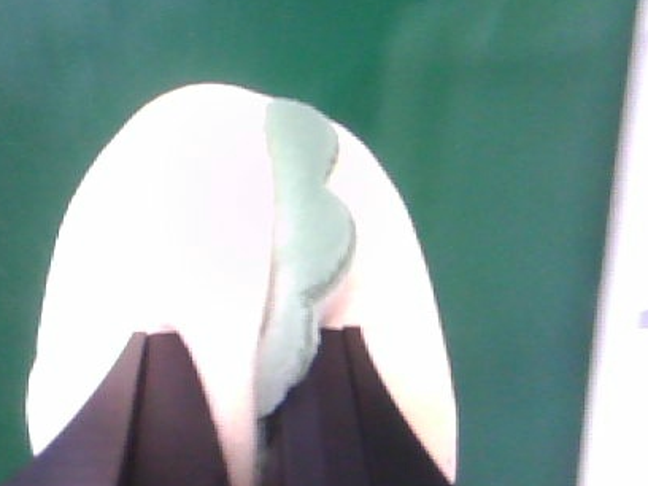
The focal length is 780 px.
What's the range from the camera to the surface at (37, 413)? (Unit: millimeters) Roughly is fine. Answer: 199 mm
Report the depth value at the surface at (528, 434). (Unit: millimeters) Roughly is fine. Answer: 250 mm
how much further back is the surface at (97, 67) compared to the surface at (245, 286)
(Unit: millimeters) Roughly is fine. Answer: 105 mm
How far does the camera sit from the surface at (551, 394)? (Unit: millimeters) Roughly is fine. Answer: 252 mm
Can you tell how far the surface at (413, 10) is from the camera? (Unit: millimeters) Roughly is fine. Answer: 227 mm
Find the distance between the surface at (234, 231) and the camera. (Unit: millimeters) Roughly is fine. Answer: 111 mm
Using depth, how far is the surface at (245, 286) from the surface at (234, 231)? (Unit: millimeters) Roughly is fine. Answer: 9 mm
